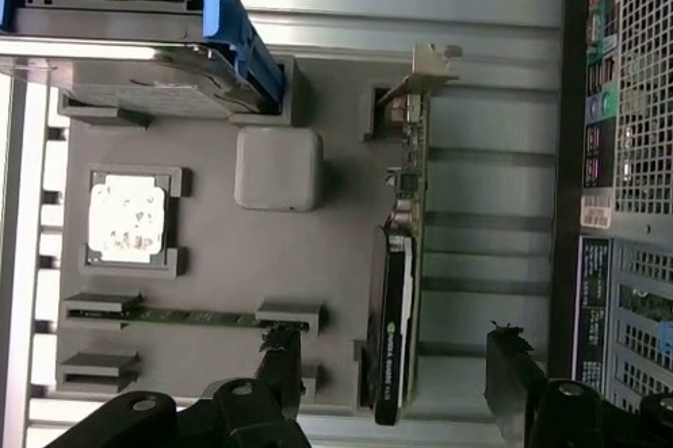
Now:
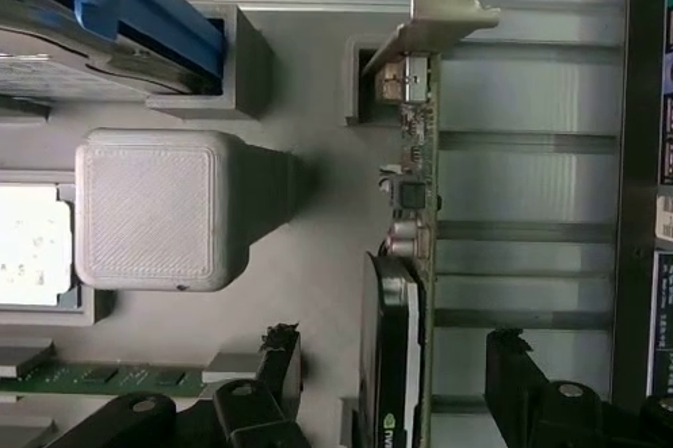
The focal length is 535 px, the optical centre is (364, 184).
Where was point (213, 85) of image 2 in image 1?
[273, 108]
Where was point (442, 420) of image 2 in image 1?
[426, 360]
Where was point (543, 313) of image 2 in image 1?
[502, 282]
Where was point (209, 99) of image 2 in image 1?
[272, 117]
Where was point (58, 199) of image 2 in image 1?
[156, 186]
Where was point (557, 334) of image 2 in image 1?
[512, 299]
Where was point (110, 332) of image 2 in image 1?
[186, 285]
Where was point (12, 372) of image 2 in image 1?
[118, 308]
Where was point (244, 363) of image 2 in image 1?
[284, 309]
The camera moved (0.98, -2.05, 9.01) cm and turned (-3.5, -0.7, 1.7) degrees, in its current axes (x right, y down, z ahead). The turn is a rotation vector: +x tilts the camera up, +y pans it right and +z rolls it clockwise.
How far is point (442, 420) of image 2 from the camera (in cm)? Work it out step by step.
Same point in image 1: (426, 360)
Lens distortion: small
Without the rotation = (426, 360) rotated by (3.5, 0.7, -1.7) degrees = (436, 323)
Disparity in y = 323 - 420 = -97 px
Pixels from centre = 323 - 184 = 139 px
Depth = (focal length × move down - pixels from centre × move ahead) / disparity = (535 × (-2.05) - 139 × 9.01) / (-97) = (-1096.75 - 1252.39) / (-97) = -2349.14 / (-97) = 24.2 cm
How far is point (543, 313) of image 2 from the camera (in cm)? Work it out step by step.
Same point in image 1: (502, 282)
Lens distortion: small
Without the rotation = (502, 282) rotated by (3.5, 0.7, -1.7) degrees = (510, 245)
Disparity in y = 245 - 313 = -68 px
Pixels from centre = 245 - 184 = 61 px
Depth = (focal length × move down - pixels from centre × move ahead) / disparity = (535 × (-2.05) - 61 × 9.01) / (-68) = (-1096.75 - 549.61) / (-68) = -1646.36 / (-68) = 24.2 cm
